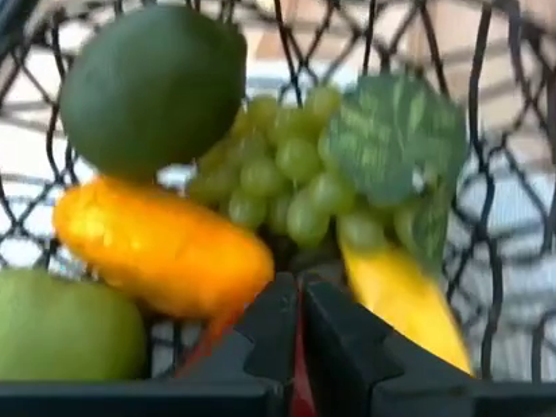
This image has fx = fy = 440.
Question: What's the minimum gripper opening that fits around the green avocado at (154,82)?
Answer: Approx. 2.6 inches

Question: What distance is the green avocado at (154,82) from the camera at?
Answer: Approx. 6.4 inches

